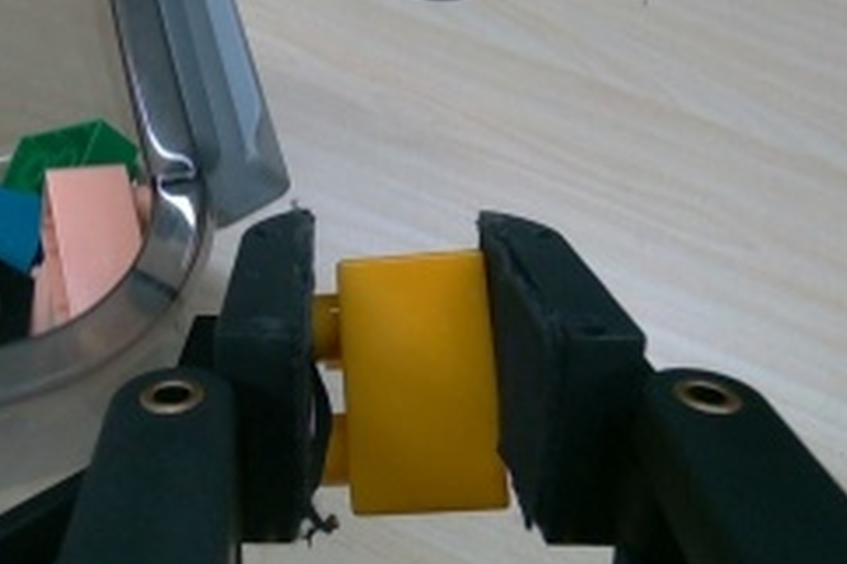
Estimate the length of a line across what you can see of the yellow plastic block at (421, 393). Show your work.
Real size ≈ 3.0 cm
Edges: (413, 258), (429, 510)
Apparent size = √((429 - 413)² + (510 - 258)²) = 253 px
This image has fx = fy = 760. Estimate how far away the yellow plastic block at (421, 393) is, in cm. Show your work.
Depth = focal length × real size / apparent size = 760 × 3.0 / 253 = 9.0 cm
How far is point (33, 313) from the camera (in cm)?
23.4
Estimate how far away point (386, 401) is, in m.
0.092
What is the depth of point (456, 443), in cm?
9.1
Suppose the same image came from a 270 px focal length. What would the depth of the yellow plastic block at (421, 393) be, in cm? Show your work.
Depth = focal length × real size / apparent size = 270 × 3.0 / 253 = 3.2 cm
